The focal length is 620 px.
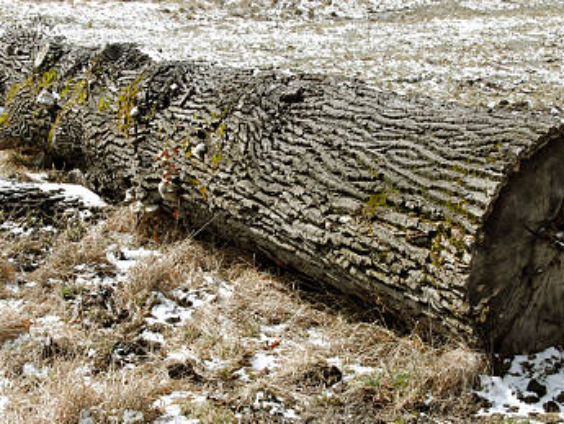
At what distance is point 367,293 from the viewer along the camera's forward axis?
4019 millimetres

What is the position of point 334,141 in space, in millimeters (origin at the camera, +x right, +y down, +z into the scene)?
(355, -477, 4298)

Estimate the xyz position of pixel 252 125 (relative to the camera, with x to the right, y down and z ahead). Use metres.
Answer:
(-0.23, -0.66, 4.79)

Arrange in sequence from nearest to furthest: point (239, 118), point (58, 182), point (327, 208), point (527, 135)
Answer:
point (527, 135), point (327, 208), point (239, 118), point (58, 182)

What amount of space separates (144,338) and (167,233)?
1.42 m

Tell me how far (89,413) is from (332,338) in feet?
5.21

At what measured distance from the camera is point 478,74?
10.5 metres

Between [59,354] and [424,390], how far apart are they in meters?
2.17

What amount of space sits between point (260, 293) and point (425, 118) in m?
1.66

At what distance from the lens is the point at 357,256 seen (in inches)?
154

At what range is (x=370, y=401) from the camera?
344cm

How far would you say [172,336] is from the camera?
403cm

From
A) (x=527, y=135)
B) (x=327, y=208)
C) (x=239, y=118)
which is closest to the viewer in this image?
(x=527, y=135)

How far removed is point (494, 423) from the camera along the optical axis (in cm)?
330

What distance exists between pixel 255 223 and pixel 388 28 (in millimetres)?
10838

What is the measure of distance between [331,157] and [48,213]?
278 cm

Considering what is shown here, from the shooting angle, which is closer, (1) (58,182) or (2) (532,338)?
(2) (532,338)

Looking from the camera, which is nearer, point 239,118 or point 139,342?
point 139,342

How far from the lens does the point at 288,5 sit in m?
16.2

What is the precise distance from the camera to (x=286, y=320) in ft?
13.9

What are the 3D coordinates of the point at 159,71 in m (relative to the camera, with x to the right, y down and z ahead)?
(-1.13, -1.29, 5.78)

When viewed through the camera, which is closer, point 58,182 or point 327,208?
point 327,208

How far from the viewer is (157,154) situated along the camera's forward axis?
5300mm
